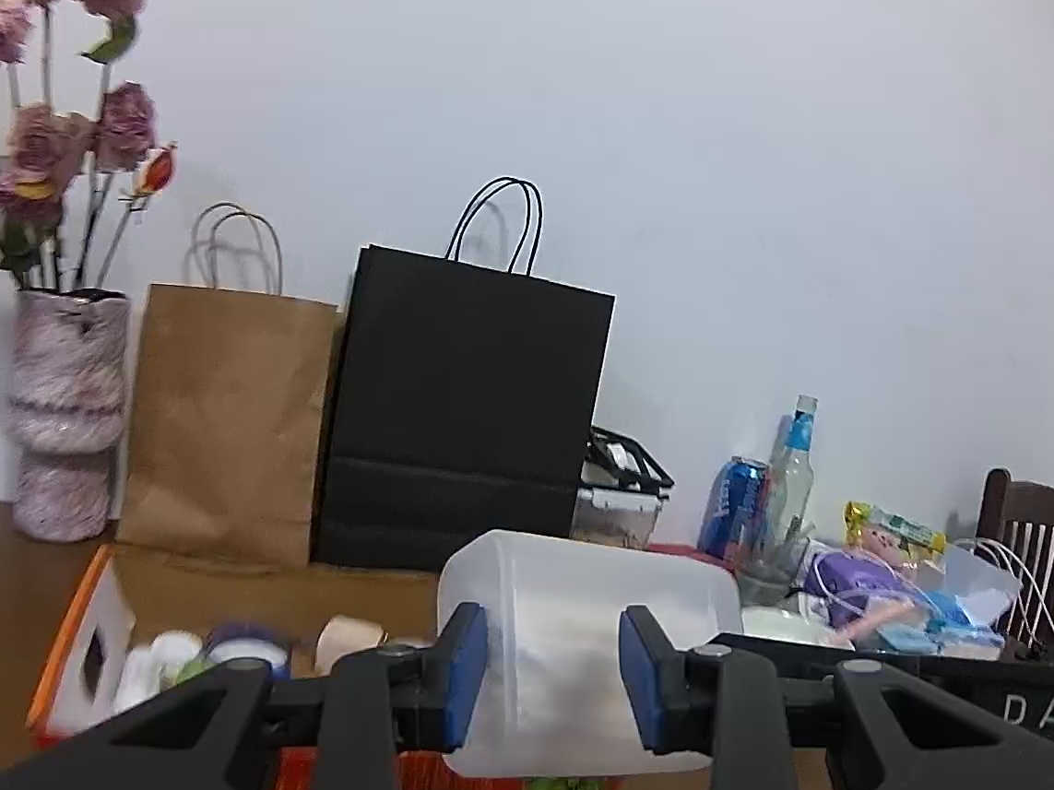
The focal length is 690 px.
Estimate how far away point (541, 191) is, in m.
0.740
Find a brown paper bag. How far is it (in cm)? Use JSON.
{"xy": [235, 367], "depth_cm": 61.9}
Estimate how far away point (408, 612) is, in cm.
53.9
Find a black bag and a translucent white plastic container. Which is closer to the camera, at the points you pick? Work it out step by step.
Black bag: pixel (470, 371), depth ~ 65.0 cm
Translucent white plastic container: pixel (552, 713), depth ~ 14.8 cm
Comparison: 14.8 < 65.0
Closer: translucent white plastic container
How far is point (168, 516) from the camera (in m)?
0.611
